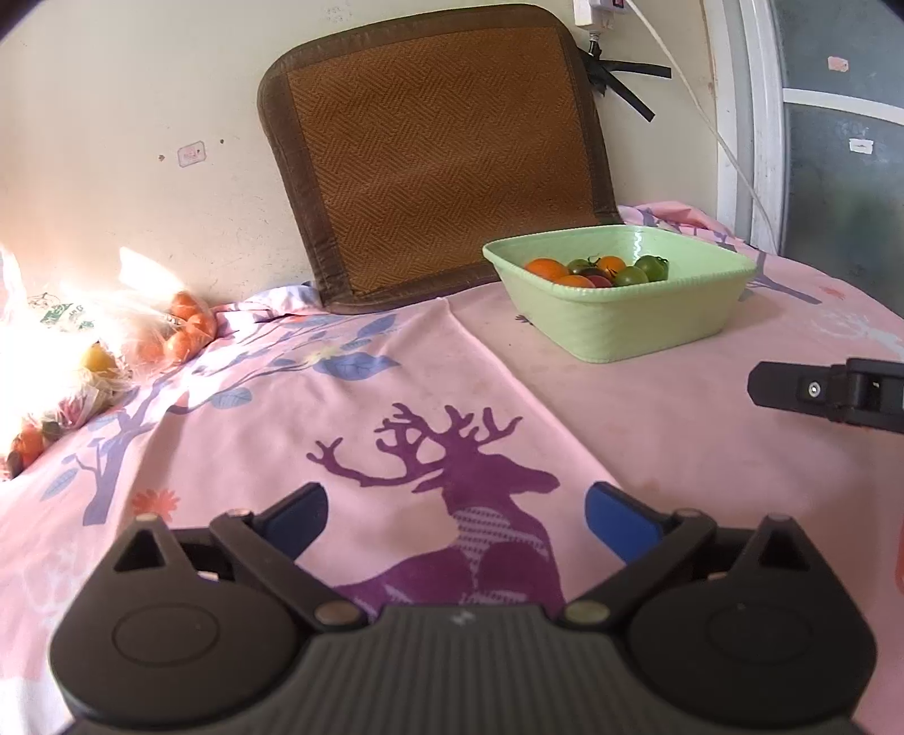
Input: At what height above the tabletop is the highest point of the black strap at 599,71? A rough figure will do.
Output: It reaches 25 centimetres.
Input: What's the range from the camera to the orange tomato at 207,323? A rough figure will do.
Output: It's 40 centimetres away.
